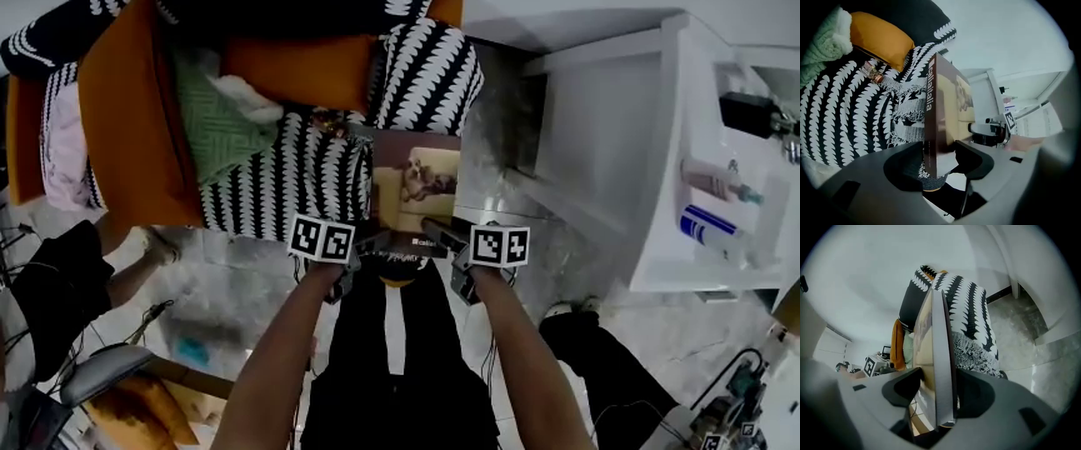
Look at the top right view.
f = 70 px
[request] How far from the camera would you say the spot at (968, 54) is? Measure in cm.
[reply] approximately 36.9 cm
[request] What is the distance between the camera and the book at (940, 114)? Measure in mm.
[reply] approximately 104 mm
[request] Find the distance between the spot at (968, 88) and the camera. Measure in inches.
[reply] approximately 7.6 in
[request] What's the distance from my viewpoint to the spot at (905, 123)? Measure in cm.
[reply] approximately 13.7 cm
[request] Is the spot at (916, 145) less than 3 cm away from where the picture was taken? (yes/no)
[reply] no
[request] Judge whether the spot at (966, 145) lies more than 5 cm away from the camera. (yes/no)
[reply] yes
